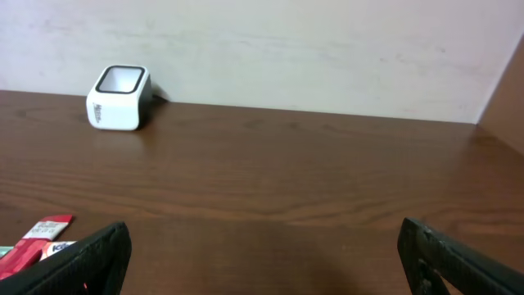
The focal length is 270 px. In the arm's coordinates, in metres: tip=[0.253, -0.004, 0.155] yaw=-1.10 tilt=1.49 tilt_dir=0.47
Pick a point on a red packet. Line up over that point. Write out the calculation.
Red packet: pixel (22, 256)
Where the gripper would land: below the image
Offset right in the image ≈ -0.215 m
Offset up in the image ≈ 0.097 m
Image right, in the arm's axes = (cos(yaw), sin(yaw)) = (cos(-1.10), sin(-1.10)) = (0.454, -0.891)
Image up, in the arm's axes = (-sin(yaw), cos(yaw)) = (0.891, 0.454)
Move = offset right × image right + offset up × image up = -0.215 × (0.454, -0.891) + 0.097 × (0.891, 0.454) = (-0.011, 0.236) m
Goal = tip + move = (0.253, -0.004) + (-0.011, 0.236) = (0.242, 0.232) m
Length of the move = √((-0.011)² + 0.236²) = 0.236 m
Lined up before moving (within 0.02 m)? 0.236 ≥ 0.02, so no
